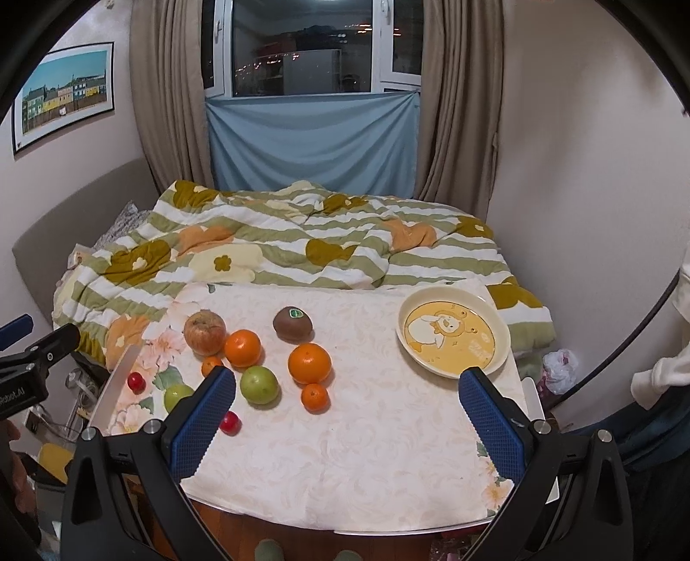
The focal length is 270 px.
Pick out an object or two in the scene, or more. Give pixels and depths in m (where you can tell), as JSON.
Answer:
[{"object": "kiwi", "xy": [292, 324], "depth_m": 0.396}, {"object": "green-striped floral duvet", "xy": [280, 246], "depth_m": 0.921}, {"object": "floral cloth", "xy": [380, 432], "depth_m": 0.303}, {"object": "window", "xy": [302, 52]}, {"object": "wrinkled apple", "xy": [205, 331], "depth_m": 0.351}]

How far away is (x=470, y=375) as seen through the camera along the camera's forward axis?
0.318ft

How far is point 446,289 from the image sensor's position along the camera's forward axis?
18.40 inches

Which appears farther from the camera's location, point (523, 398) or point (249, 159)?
point (249, 159)

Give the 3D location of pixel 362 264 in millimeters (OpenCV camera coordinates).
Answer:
(52, -91, 789)

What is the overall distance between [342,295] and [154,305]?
2.260 ft

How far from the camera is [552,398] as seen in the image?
2.137 ft

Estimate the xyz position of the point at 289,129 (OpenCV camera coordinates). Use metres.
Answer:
(-0.337, -0.992, 1.335)

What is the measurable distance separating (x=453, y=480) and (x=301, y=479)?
0.600 ft

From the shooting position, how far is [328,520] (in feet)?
0.701

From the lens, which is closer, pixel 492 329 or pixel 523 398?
pixel 523 398

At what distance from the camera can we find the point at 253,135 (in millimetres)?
1348

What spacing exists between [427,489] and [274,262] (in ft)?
2.623

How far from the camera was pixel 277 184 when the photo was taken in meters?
1.565

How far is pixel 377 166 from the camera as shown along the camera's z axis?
58.28 inches

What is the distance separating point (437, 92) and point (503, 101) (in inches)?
14.52

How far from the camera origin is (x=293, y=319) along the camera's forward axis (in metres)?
0.399
